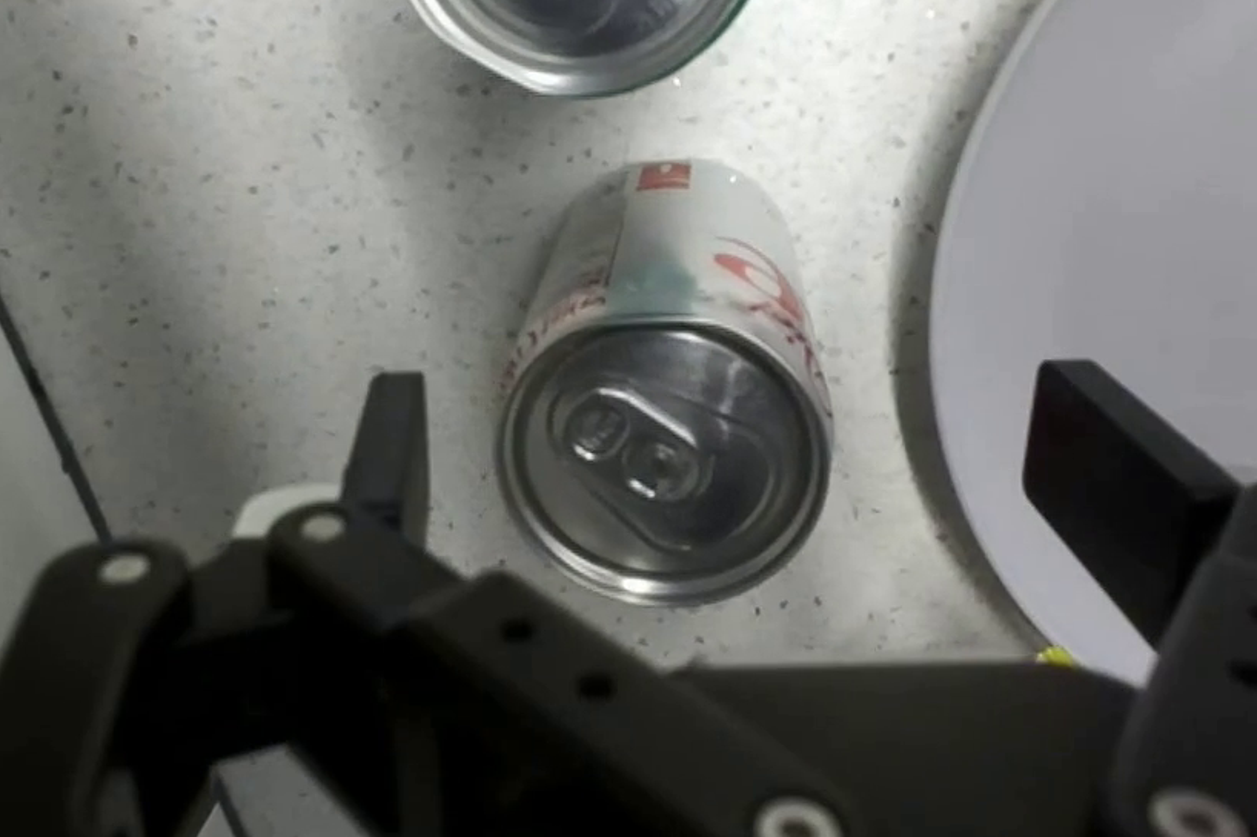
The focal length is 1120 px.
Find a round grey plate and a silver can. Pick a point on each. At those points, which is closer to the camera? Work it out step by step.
Round grey plate: pixel (1220, 211), depth: about 24.9 cm
Silver can: pixel (667, 423), depth: about 17.9 cm
Comparison: 17.9 < 24.9
Closer: silver can
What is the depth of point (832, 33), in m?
0.26
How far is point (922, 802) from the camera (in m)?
0.08
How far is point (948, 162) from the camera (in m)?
0.26
